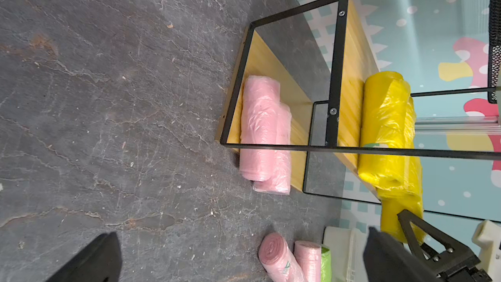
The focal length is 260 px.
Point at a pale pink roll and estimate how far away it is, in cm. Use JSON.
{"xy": [275, 256], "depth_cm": 42.2}
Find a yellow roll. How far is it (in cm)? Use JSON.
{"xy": [388, 101], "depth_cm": 32.6}
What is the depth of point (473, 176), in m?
0.723
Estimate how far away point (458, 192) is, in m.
0.721
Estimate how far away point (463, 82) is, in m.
0.704
